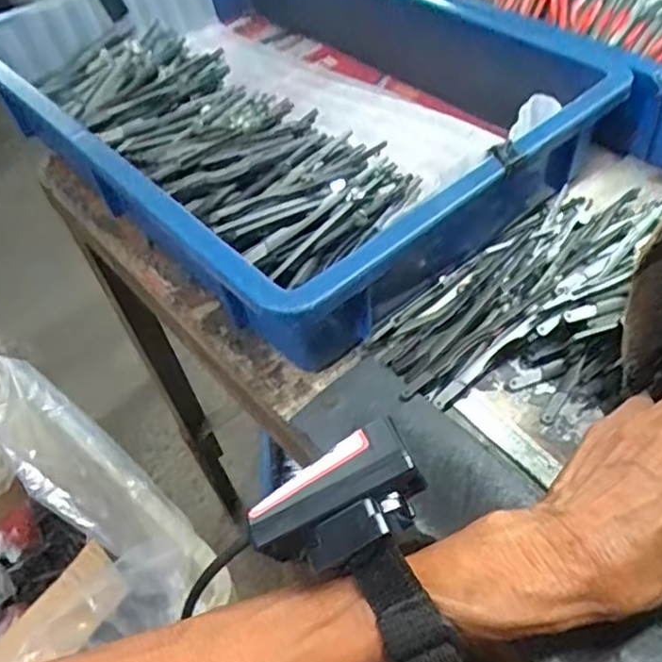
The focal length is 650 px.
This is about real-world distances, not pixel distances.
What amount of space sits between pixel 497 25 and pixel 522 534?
39.3 centimetres

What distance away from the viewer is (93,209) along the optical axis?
490mm

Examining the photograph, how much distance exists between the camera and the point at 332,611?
0.785 ft

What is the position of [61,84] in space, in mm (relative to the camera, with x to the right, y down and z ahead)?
(-193, -177, 483)

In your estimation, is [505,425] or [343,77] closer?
[505,425]

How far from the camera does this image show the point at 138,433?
1113mm

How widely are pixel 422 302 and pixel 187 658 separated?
23.0 cm

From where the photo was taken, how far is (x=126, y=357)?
1147mm

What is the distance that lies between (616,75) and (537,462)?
0.243 m

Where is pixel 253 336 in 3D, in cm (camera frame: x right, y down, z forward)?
(-4.5, 0.3, 38.3)

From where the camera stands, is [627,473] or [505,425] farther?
[505,425]

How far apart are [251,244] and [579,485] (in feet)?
0.682

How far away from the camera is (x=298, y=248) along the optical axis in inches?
13.77

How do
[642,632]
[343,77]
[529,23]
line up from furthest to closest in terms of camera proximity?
[343,77]
[529,23]
[642,632]

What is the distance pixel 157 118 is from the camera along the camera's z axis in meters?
0.424

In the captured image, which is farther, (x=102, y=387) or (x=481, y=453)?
(x=102, y=387)

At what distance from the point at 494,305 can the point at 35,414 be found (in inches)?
22.72

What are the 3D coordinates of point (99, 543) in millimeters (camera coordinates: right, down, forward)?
(-260, 240, 743)

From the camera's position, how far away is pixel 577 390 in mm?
340

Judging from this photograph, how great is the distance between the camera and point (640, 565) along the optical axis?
22.6 centimetres

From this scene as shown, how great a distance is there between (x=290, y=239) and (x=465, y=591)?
19.9 cm

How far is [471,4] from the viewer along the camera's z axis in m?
0.506

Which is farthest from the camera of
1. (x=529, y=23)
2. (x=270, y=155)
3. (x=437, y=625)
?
(x=529, y=23)
